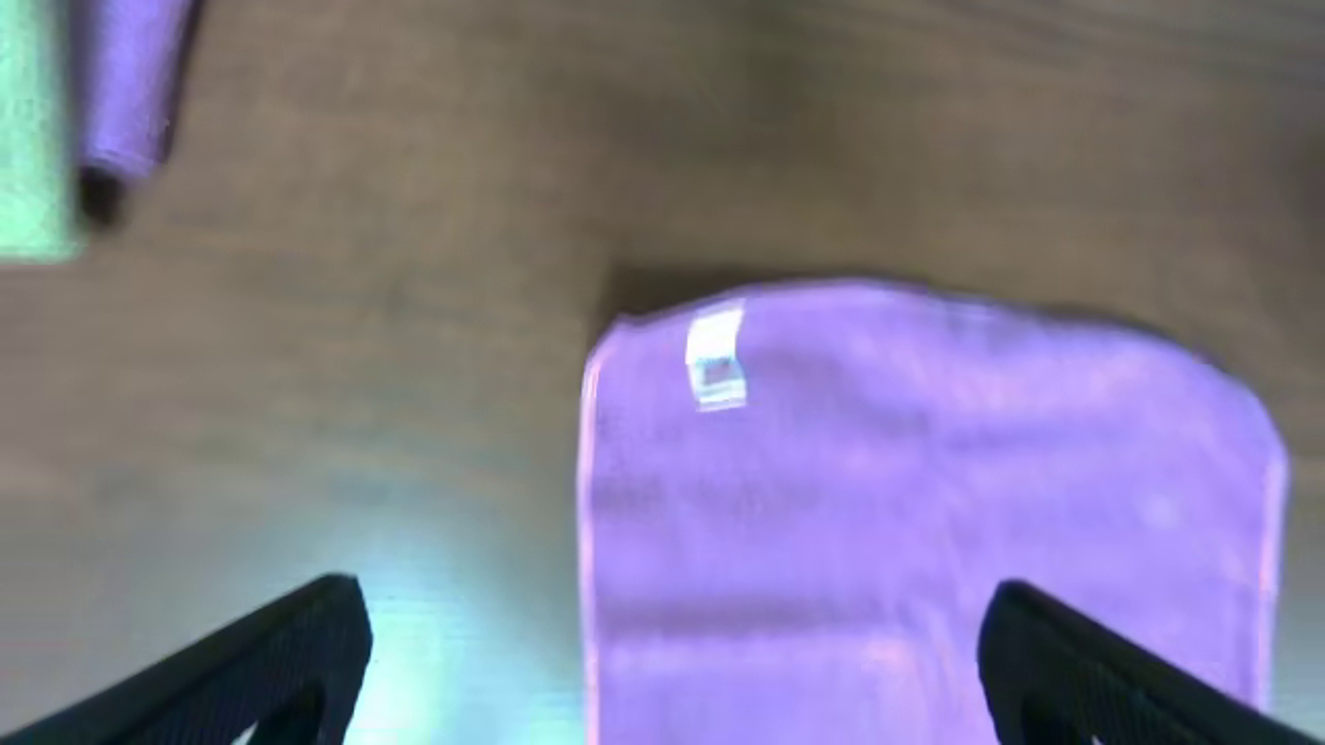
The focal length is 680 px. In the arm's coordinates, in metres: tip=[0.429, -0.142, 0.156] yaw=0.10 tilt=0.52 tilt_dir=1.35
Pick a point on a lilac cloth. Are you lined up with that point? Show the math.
Lilac cloth: at (967, 443)
Going straight down, the gripper lands at: (588, 478)
Offset right in the picture ≈ 0.155 m
Offset up in the picture ≈ 0.014 m
Picture right, in the arm's axes = (cos(yaw), sin(yaw)) = (cos(0.10), sin(0.10)) = (0.995, 0.100)
Picture up, in the arm's axes = (-sin(yaw), cos(yaw)) = (-0.100, 0.995)
Move = offset right × picture right + offset up × picture up = 0.155 × (0.995, 0.100) + 0.014 × (-0.100, 0.995) = (0.153, 0.029) m
New position = tip + move = (0.429, -0.142) + (0.153, 0.029) = (0.582, -0.113) m
Distance to move = √(0.153² + 0.029²) = 0.156 m
Lined up (within 0.02 m)? 0.156 ≥ 0.02, so no
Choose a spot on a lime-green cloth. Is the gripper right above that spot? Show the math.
Lime-green cloth: at (38, 236)
Going straight down, the gripper lands at: (588, 478)
Offset right in the picture ≈ -0.172 m
Offset up in the picture ≈ 0.079 m
Picture right, in the arm's axes = (cos(yaw), sin(yaw)) = (cos(0.10), sin(0.10)) = (0.995, 0.100)
Picture up, in the arm's axes = (-sin(yaw), cos(yaw)) = (-0.100, 0.995)
Move = offset right × picture right + offset up × picture up = -0.172 × (0.995, 0.100) + 0.079 × (-0.100, 0.995) = (-0.179, 0.061) m
New position = tip + move = (0.429, -0.142) + (-0.179, 0.061) = (0.250, -0.081) m
Distance to move = √((-0.179)² + 0.061²) = 0.189 m
Lined up (within 0.02 m)? 0.189 ≥ 0.02, so no
